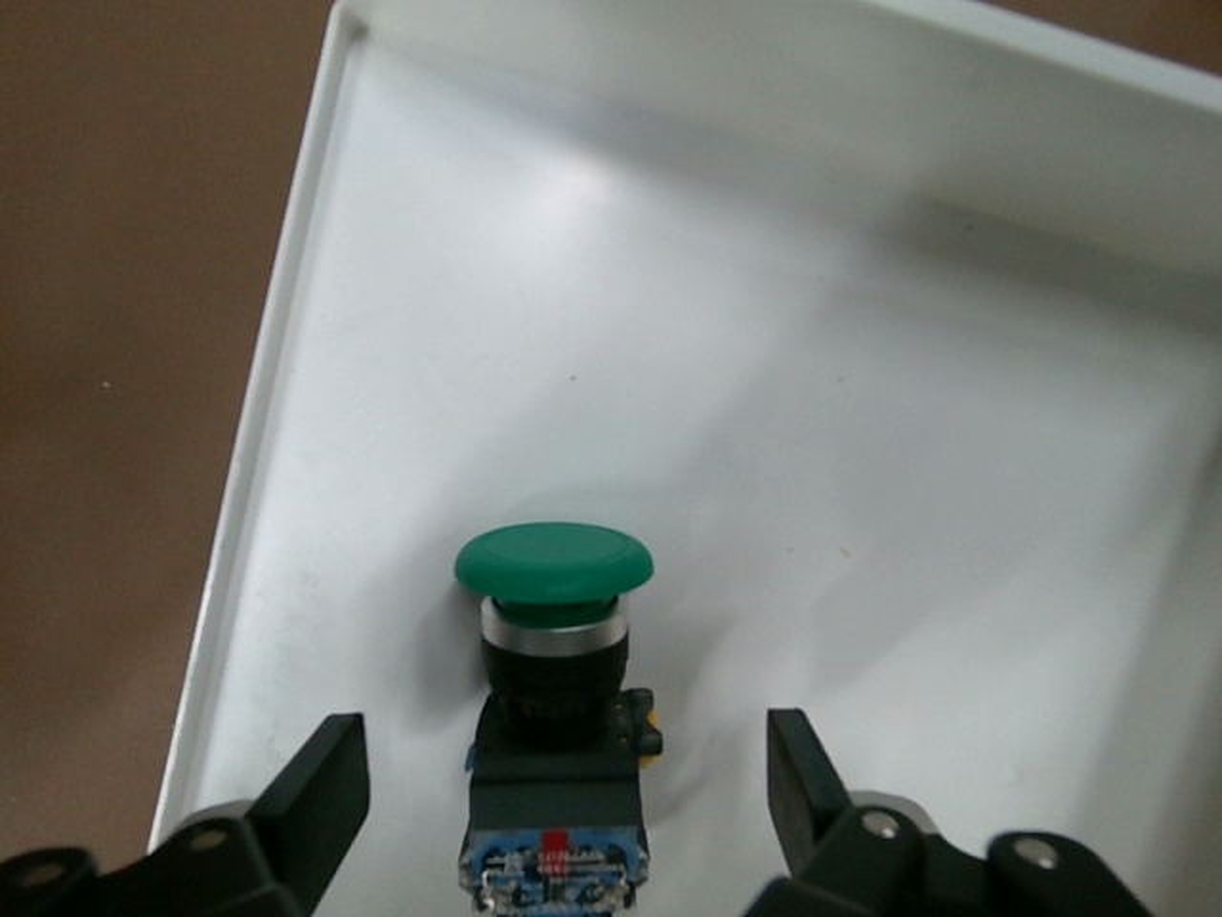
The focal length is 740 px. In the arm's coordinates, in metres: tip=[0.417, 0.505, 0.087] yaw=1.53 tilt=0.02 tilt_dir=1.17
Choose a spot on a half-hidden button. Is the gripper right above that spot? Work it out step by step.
Half-hidden button: pixel (554, 650)
Spot straight below the gripper: (566, 730)
Gap right in the image ~ -0.001 m
Gap up in the image ~ 0.026 m
Image right, in the arm's axes = (cos(yaw), sin(yaw)) = (cos(1.53), sin(1.53)) = (0.041, 0.999)
Image up, in the arm's axes = (-sin(yaw), cos(yaw)) = (-0.999, 0.041)
Move = gap right * image right + gap up * image up = -0.001 * (0.041, 0.999) + 0.026 * (-0.999, 0.041) = (-0.026, 0.000) m
Goal = tip + move = (0.417, 0.505) + (-0.026, 0.000) = (0.391, 0.505) m
Distance to move = sqrt((-0.026)**2 + 0.000**2) = 0.026 m
Lined up (within 0.02 m)? 0.026 >= 0.02, so no
